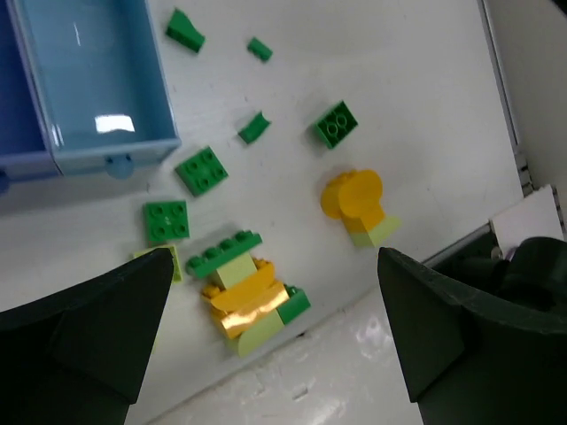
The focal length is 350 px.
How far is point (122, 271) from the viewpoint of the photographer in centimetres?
11.5

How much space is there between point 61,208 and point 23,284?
59 millimetres

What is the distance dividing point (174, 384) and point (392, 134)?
35.8 centimetres

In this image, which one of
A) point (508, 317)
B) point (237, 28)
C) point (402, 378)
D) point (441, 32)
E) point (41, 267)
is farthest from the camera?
point (441, 32)

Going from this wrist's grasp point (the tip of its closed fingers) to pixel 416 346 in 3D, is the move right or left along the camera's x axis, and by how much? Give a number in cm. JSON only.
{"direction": "right", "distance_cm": 4.6}

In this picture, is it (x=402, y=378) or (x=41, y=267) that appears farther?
(x=402, y=378)

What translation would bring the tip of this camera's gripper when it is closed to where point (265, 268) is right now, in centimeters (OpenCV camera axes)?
(-1.2, 2.8, 15.3)

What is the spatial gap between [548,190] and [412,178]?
34.2cm

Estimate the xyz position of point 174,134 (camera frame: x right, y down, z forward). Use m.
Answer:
(-0.075, -0.056, 0.233)

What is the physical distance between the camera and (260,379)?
326mm

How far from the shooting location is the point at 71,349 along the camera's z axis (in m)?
0.083

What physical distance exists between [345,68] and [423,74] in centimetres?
13.6

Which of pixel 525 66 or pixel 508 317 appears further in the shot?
pixel 525 66

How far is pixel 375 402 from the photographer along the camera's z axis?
390mm

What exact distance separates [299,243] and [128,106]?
0.199 metres

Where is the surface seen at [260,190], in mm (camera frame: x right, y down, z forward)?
(-25, -26, 337)

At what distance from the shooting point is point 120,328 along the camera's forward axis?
4.21 inches

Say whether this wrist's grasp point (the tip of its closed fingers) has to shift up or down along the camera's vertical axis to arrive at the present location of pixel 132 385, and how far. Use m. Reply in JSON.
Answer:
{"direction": "down", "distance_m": 0.040}

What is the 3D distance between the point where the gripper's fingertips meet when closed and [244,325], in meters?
0.162

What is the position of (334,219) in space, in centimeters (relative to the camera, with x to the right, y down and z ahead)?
(5.3, 0.2, 37.8)

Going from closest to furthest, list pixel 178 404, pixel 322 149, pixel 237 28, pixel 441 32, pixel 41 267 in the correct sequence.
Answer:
pixel 41 267 → pixel 178 404 → pixel 237 28 → pixel 322 149 → pixel 441 32

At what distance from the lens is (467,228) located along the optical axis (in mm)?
490

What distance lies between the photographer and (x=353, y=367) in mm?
378

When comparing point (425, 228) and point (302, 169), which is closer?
point (302, 169)

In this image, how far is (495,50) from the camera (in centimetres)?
56.0

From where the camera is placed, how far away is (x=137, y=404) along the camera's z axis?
276mm

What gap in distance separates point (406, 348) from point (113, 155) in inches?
7.85
